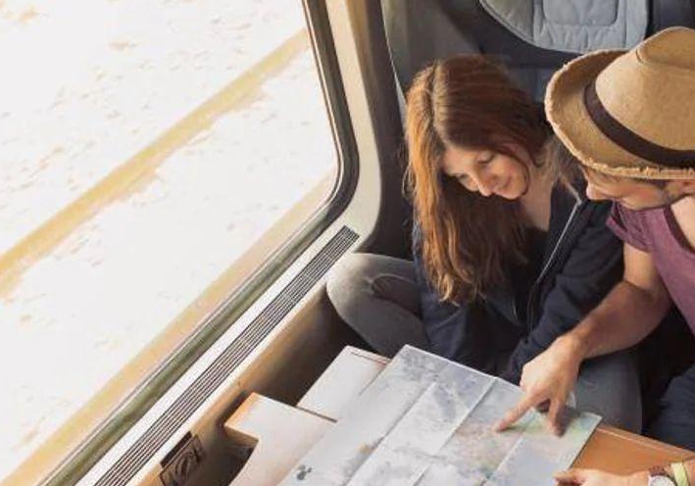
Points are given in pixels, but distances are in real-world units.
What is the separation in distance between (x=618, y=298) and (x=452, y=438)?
1.54 ft

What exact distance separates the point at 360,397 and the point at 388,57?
1228mm

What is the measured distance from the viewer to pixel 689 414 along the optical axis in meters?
2.12

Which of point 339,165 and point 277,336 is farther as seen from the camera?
point 339,165

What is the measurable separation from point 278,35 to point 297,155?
16.4 inches

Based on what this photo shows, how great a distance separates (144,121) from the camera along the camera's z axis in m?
3.02

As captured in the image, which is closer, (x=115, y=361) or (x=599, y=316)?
(x=599, y=316)

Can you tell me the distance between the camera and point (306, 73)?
10.00 feet

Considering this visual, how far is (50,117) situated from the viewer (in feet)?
8.90

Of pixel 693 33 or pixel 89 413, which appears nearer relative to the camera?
pixel 693 33

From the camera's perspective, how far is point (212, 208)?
3233 mm

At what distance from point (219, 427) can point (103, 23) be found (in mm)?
1178

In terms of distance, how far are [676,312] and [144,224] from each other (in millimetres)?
1604

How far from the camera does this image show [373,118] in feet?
9.67

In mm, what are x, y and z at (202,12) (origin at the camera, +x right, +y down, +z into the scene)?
(-449, -714, 3071)

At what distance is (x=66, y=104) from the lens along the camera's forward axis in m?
2.75

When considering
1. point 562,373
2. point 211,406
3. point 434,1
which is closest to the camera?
point 562,373

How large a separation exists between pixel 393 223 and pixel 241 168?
600 mm

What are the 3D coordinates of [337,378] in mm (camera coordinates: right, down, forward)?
(-21, 290, 2174)

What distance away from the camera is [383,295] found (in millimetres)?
2557

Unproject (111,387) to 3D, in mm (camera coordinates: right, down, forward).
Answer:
(-593, 362, 2543)

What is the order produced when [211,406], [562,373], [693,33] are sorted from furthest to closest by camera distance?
1. [211,406]
2. [562,373]
3. [693,33]

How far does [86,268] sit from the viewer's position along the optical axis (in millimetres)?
2979
